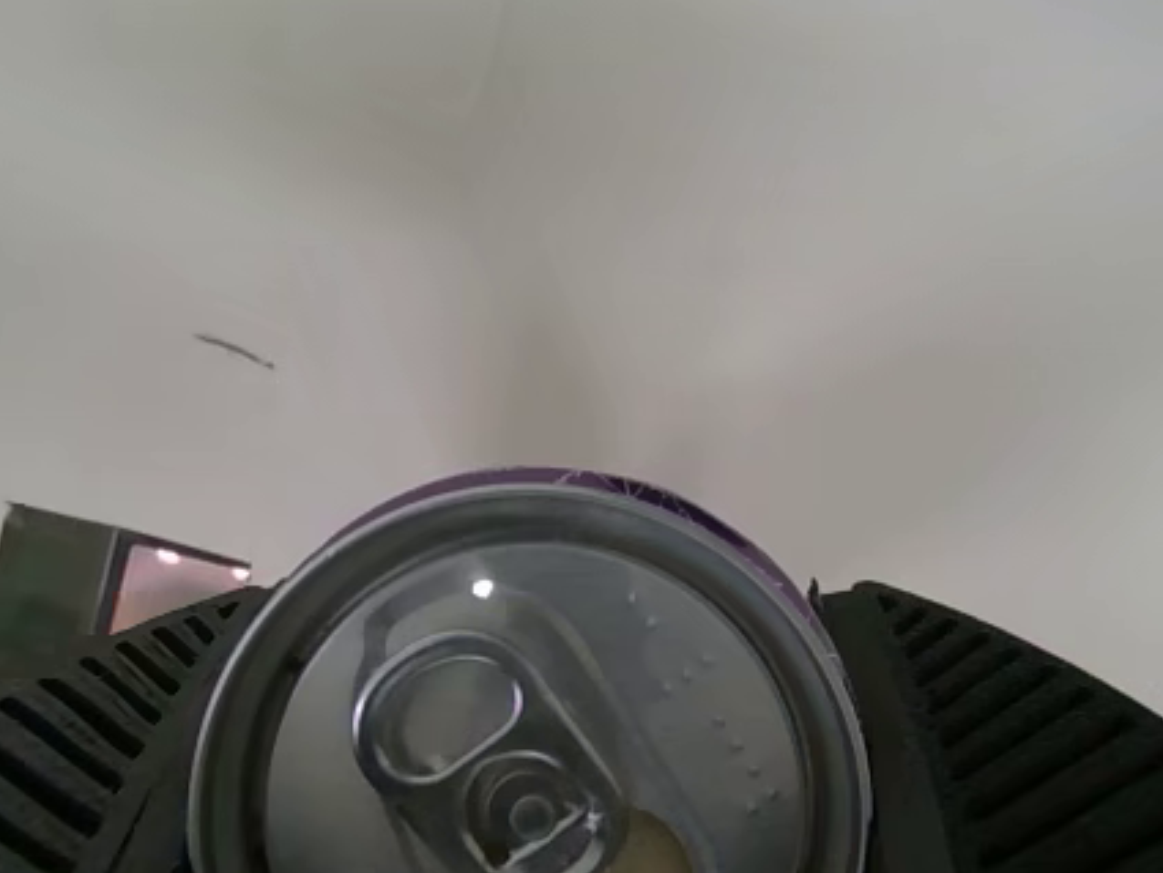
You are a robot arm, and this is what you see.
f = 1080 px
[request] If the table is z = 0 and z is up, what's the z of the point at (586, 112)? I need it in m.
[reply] It's 0.000 m up.
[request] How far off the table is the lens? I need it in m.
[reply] It's 0.294 m up.
